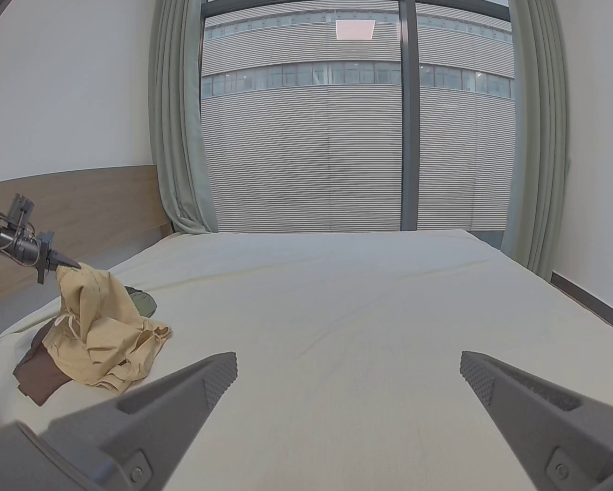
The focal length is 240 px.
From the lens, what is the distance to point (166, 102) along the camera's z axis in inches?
50.35

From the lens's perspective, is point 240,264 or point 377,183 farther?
point 377,183

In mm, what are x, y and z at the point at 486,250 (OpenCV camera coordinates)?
(849, 31, 953)

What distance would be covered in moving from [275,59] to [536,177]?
1826 millimetres

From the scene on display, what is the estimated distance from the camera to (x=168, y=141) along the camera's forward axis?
1353 millimetres

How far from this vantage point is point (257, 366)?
0.486 metres

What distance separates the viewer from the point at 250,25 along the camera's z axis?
1.256m

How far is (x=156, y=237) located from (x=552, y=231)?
254.5 centimetres

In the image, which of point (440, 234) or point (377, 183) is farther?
point (377, 183)

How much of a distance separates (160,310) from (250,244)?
649mm

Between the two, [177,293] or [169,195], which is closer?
[177,293]

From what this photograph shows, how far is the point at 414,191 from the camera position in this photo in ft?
4.382

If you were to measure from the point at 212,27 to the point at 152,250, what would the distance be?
5.013 ft

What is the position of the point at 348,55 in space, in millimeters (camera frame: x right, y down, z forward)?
(224, -1200, 1253)

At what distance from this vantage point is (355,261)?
3.196ft

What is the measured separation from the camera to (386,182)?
1.470 meters

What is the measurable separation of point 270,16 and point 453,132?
1.430 meters

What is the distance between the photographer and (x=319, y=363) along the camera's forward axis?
1.568ft

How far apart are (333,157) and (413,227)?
2.198 ft

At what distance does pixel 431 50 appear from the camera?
3.565 ft

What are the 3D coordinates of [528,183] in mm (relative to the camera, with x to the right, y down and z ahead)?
(1327, -370, 1050)
